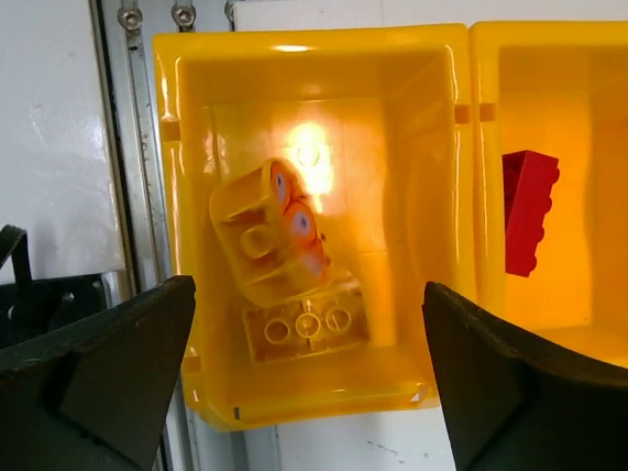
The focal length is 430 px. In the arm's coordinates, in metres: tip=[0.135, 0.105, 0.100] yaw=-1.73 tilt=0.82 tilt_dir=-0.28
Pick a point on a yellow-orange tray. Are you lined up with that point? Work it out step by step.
Yellow-orange tray: at (197, 403)
Going straight down, the gripper lands at: (296, 271)
Gap right in the picture: about -0.042 m
Gap up in the picture: about -0.051 m
Picture right, in the arm's axes = (cos(yaw), sin(yaw)) = (cos(-1.73), sin(-1.73)) = (-0.159, -0.987)
Picture up, in the arm's axes = (-sin(yaw), cos(yaw)) = (0.987, -0.159)
Move = gap right * picture right + gap up * picture up = -0.042 * (-0.159, -0.987) + (-0.051) * (0.987, -0.159) = (-0.044, 0.050) m
Target = tip + move = (0.135, 0.105) + (-0.044, 0.050) = (0.091, 0.155) m
Distance to move = sqrt((-0.044)^2 + 0.050^2) = 0.067 m
Lined up (within 0.02 m)? 0.067 >= 0.02, so no
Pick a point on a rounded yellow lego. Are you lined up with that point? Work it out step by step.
Rounded yellow lego: at (268, 233)
Going straight down, the gripper lands at: (296, 271)
Gap right in the picture: about -0.013 m
Gap up in the picture: about 0.017 m
Picture right, in the arm's axes = (cos(yaw), sin(yaw)) = (cos(-1.73), sin(-1.73)) = (-0.159, -0.987)
Picture up, in the arm's axes = (-sin(yaw), cos(yaw)) = (0.987, -0.159)
Move = gap right * picture right + gap up * picture up = -0.013 * (-0.159, -0.987) + 0.017 * (0.987, -0.159) = (0.019, 0.010) m
Target = tip + move = (0.135, 0.105) + (0.019, 0.010) = (0.154, 0.115) m
Distance to move = sqrt(0.019^2 + 0.010^2) = 0.021 m
Lined up (within 0.02 m)? 0.021 >= 0.02, so no
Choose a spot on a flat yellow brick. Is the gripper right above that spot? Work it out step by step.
Flat yellow brick: at (308, 325)
Going straight down, the gripper lands at: (296, 271)
Gap right in the picture: about 0.007 m
Gap up in the picture: about -0.031 m
Picture right, in the arm's axes = (cos(yaw), sin(yaw)) = (cos(-1.73), sin(-1.73)) = (-0.159, -0.987)
Picture up, in the arm's axes = (-sin(yaw), cos(yaw)) = (0.987, -0.159)
Move = gap right * picture right + gap up * picture up = 0.007 * (-0.159, -0.987) + (-0.031) * (0.987, -0.159) = (-0.032, -0.002) m
Target = tip + move = (0.135, 0.105) + (-0.032, -0.002) = (0.103, 0.103) m
Distance to move = sqrt((-0.032)^2 + (-0.002)^2) = 0.032 m
Lined up (within 0.02 m)? 0.032 >= 0.02, so no
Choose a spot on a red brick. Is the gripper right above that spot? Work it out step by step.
Red brick: at (527, 210)
Going straight down, the gripper lands at: (296, 271)
Gap right in the picture: about 0.119 m
Gap up in the picture: about 0.028 m
Picture right, in the arm's axes = (cos(yaw), sin(yaw)) = (cos(-1.73), sin(-1.73)) = (-0.159, -0.987)
Picture up, in the arm's axes = (-sin(yaw), cos(yaw)) = (0.987, -0.159)
Move = gap right * picture right + gap up * picture up = 0.119 * (-0.159, -0.987) + 0.028 * (0.987, -0.159) = (0.009, -0.122) m
Target = tip + move = (0.135, 0.105) + (0.009, -0.122) = (0.144, -0.017) m
Distance to move = sqrt(0.009^2 + (-0.122)^2) = 0.122 m
Lined up (within 0.02 m)? 0.122 >= 0.02, so no
